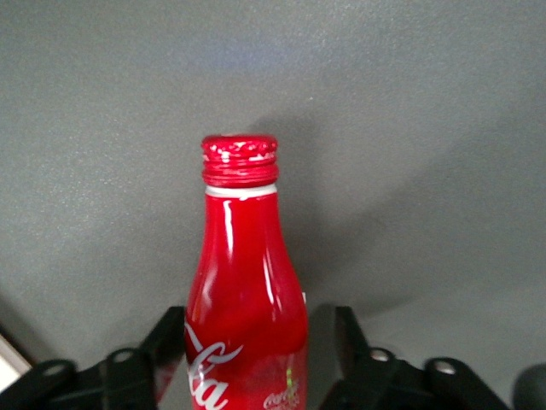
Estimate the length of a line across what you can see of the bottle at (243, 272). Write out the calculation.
Actual span ~ 3.6 cm
Edge pixels: (196, 272), (293, 272)
Apparent span = 293 - 196 = 97 px
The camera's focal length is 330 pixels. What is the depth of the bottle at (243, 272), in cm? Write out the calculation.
Depth = focal length * actual span / apparent span = 330 * 3.6 / 97 = 12.2 cm
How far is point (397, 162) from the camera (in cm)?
14.3
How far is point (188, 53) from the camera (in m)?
0.13
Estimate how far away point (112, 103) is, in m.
0.14
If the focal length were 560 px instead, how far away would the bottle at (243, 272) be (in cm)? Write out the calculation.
Depth = focal length * actual span / apparent span = 560 * 3.6 / 97 = 20.8 cm
